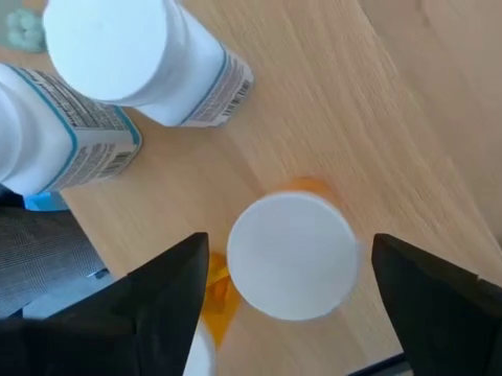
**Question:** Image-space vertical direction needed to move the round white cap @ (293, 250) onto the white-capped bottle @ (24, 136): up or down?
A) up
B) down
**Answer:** A

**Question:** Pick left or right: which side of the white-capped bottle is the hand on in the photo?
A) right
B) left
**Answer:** A

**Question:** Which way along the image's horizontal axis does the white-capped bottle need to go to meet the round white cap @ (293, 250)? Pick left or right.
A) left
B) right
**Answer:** B

